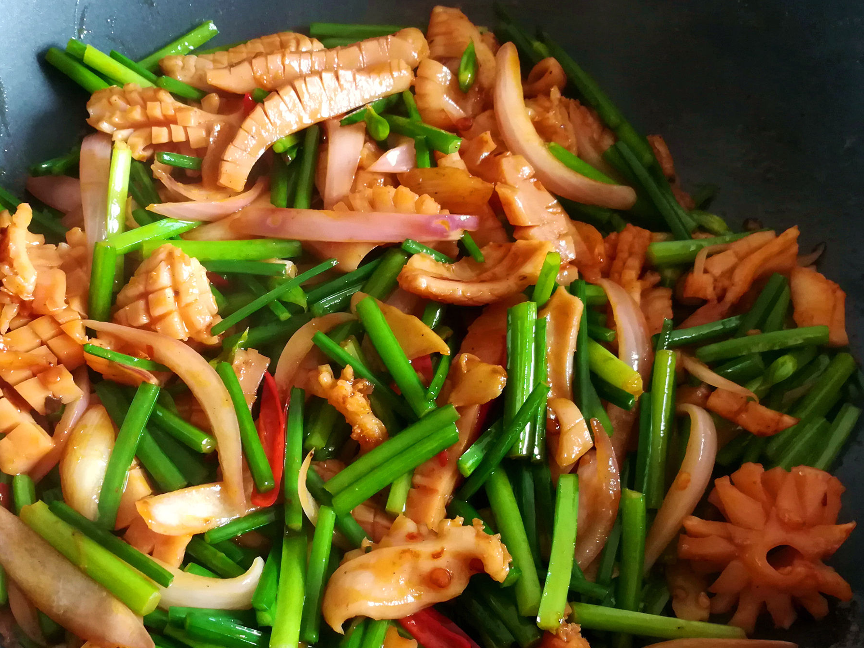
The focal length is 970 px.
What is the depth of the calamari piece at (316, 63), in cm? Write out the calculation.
Opposite edges: (209, 85), (426, 45)
True span ≈ 7.1 cm
Apparent span = sqrt((426 - 209)^2 + (85 - 45)^2) = 221 px
Depth = focal length * true span / apparent span = 970 * 7.1 / 221 = 31.2 cm
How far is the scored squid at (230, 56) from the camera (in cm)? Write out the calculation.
Opposite edges: (167, 76), (322, 44)
True span ≈ 5.2 cm
Apparent span = sqrt((322 - 167)^2 + (76 - 44)^2) = 158 px
Depth = focal length * true span / apparent span = 970 * 5.2 / 158 = 31.9 cm
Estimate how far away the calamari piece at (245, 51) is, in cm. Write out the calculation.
Opposite edges: (165, 75), (321, 43)
True span ≈ 5.3 cm
Apparent span = sqrt((321 - 165)^2 + (75 - 43)^2) = 159 px
Depth = focal length * true span / apparent span = 970 * 5.3 / 159 = 32.3 cm
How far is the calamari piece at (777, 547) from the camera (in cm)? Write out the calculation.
Opposite edges: (683, 526), (855, 526)
True span ≈ 4.7 cm
Apparent span = 855 - 683 = 172 px
Depth = focal length * true span / apparent span = 970 * 4.7 / 172 = 26.5 cm
